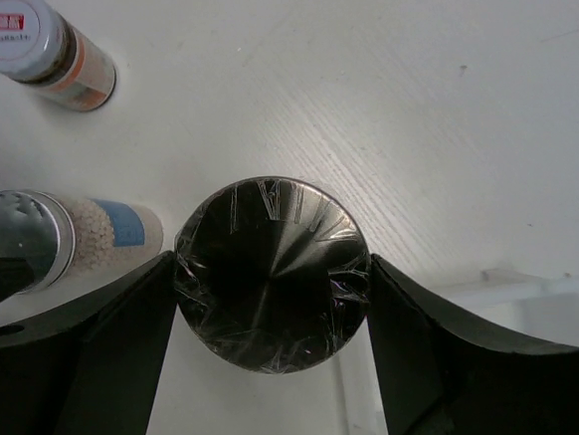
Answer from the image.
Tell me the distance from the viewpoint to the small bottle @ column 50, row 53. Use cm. approx. 27.2 cm
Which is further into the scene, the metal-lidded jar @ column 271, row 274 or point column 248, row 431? point column 248, row 431
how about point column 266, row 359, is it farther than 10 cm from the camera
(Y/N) Y
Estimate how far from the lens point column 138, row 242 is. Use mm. approx. 305 mm
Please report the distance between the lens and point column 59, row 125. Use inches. approx. 14.2 in
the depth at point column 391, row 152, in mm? approx. 350 mm
